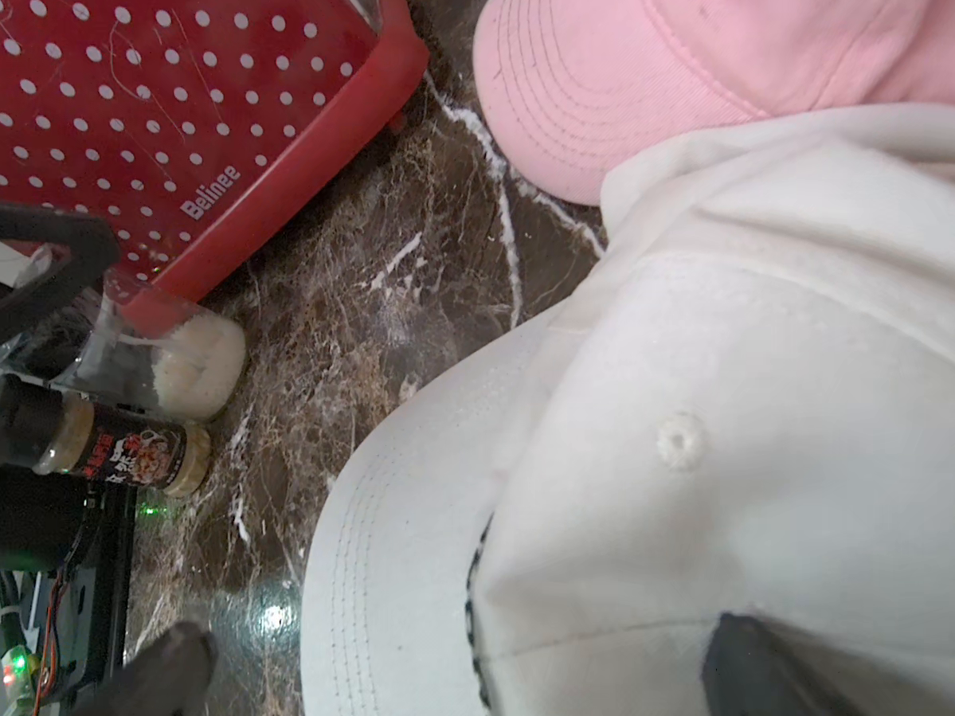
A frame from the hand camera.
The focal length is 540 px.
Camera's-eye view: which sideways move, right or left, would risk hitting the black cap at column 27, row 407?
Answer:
left
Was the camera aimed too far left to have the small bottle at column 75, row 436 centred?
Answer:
no
